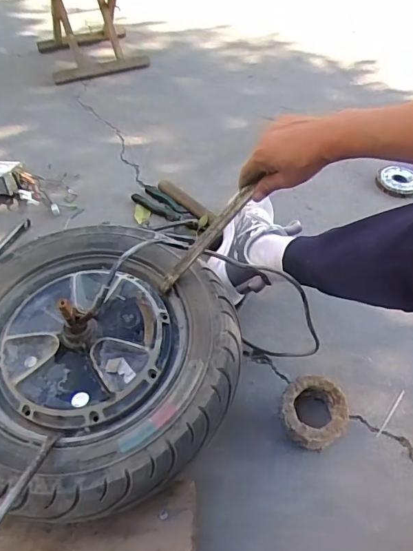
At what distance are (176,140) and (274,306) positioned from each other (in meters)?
0.545

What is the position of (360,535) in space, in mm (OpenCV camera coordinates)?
(205, 346, 584)

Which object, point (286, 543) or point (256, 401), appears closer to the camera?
point (286, 543)

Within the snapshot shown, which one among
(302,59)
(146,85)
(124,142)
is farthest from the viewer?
(302,59)

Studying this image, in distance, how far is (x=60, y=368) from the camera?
0.551 meters

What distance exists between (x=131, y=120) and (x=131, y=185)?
25.1cm

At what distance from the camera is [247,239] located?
2.520 ft

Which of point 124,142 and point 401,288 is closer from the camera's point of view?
point 401,288

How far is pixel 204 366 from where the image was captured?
54.4 cm

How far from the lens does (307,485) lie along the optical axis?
626 mm

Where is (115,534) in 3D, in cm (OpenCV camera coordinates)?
(-10.4, 29.7, 51.5)

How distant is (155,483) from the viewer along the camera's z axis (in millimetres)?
493

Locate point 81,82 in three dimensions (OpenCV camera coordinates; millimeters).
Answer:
(-346, -536, 1259)

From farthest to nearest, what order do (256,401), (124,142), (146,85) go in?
(146,85) > (124,142) > (256,401)

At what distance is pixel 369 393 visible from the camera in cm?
70.5

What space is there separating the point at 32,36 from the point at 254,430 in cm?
135.4

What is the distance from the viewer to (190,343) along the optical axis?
0.565 metres

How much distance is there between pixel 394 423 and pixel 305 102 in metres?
0.952

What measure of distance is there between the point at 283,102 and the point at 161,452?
3.538ft

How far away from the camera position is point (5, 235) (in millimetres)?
933

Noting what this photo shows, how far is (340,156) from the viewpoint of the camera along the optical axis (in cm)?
46.5

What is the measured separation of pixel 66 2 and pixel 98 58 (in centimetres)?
36.4

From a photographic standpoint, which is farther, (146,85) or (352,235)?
(146,85)
